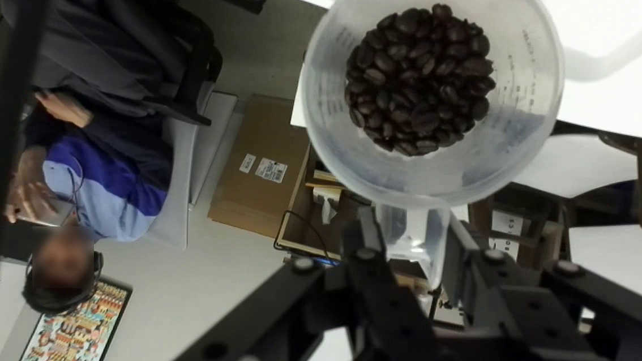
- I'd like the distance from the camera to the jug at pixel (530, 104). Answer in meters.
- 0.14 m
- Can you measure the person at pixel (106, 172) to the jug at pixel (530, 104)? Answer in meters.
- 1.36 m
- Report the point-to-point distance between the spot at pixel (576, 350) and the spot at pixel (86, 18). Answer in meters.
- 1.18 m
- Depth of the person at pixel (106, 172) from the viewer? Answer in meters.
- 1.29 m
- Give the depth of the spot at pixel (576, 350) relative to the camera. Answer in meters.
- 0.08 m
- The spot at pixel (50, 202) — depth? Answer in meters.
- 1.25 m
